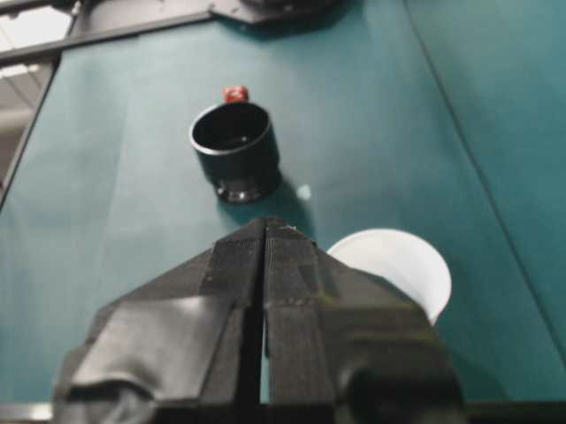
Q1. Please tell me the depth of the spot at pixel (317,151) as seen from the camera. Give it in cm. Roughly is fine. Write numbers in words.
A1. Fifty-four centimetres.

Q2. Please tell me the depth of the spot at pixel (369,250) as seen from the camera. Give it in cm. Roughly is fine. Write numbers in words.
A2. Thirty-seven centimetres.

Q3. Please tell me the depth of the spot at pixel (500,26) as seen from the camera. Give it in cm. Roughly is fine. Write numbers in words.
A3. Sixty-four centimetres.

